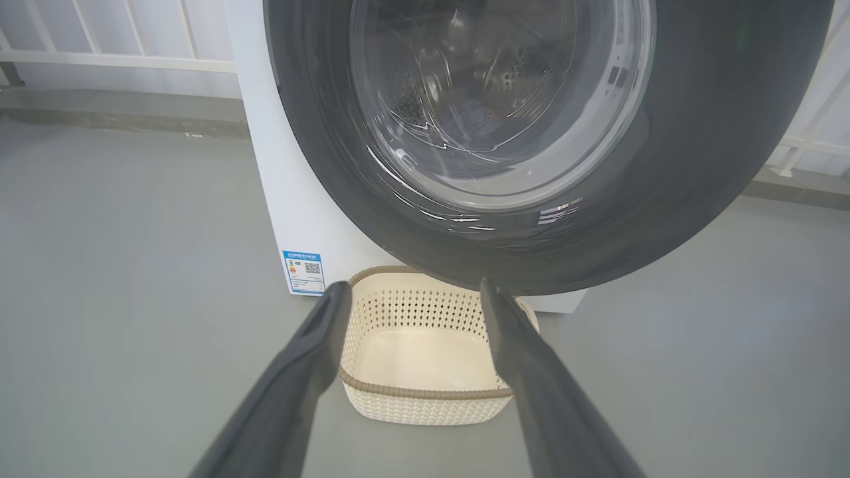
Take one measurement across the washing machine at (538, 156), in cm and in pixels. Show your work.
True size ~ 53.2 cm
Edges: (255, 156), (768, 156)
Size in the image = 768 - 255 = 513 px
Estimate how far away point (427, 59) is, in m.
0.403
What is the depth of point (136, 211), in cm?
74.8
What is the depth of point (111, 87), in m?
1.092
